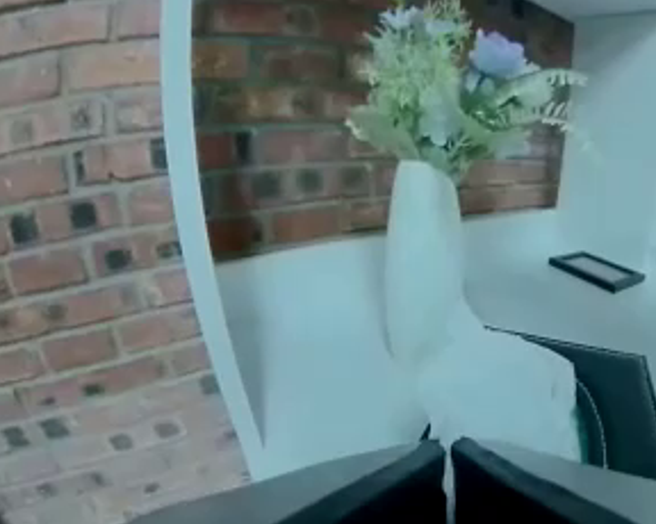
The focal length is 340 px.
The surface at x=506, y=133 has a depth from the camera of 21.8 centimeters.
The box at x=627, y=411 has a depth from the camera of 13.2 centimeters.
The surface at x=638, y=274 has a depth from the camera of 43.9 centimeters.
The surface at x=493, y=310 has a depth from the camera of 42.1 centimeters.
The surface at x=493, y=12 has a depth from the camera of 51.9 centimeters.
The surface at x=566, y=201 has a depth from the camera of 61.3 centimeters.
